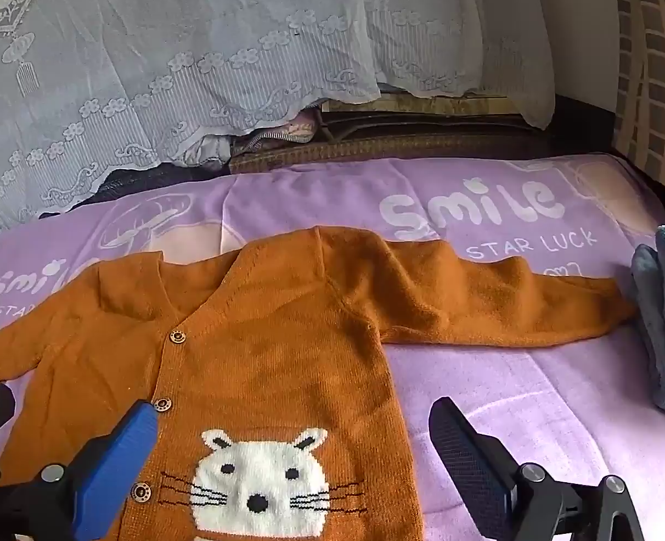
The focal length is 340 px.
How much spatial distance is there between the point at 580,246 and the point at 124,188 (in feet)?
2.64

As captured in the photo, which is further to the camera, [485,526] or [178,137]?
[178,137]

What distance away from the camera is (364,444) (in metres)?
0.17

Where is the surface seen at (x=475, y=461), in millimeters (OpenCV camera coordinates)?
(40, 49, 74)

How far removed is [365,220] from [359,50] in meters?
0.34

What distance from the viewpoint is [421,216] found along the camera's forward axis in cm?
37.2

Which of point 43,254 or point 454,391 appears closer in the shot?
point 454,391

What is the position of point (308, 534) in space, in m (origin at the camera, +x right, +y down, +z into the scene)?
(-0.008, 0.126, 0.127)

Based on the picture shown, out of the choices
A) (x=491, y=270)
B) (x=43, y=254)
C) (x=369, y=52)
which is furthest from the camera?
(x=369, y=52)

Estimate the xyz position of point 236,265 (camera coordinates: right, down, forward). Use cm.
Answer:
(-8.9, -0.6, 30.8)

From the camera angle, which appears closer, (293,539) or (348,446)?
(293,539)

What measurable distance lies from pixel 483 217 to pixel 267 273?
0.820 ft

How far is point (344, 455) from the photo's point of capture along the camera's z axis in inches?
6.53

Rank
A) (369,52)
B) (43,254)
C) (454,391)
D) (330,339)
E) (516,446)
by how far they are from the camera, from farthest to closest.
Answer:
(369,52)
(43,254)
(330,339)
(454,391)
(516,446)

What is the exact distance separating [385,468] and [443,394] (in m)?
0.07

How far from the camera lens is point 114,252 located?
1.273 feet

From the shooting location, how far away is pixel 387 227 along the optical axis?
36.5cm

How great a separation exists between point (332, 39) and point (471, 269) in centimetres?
46.0

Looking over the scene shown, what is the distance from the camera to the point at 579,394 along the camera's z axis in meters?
0.18

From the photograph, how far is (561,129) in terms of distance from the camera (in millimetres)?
622

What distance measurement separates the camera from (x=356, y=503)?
0.14 meters

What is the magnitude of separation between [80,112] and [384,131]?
24.45 inches

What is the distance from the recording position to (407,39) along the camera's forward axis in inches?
19.73
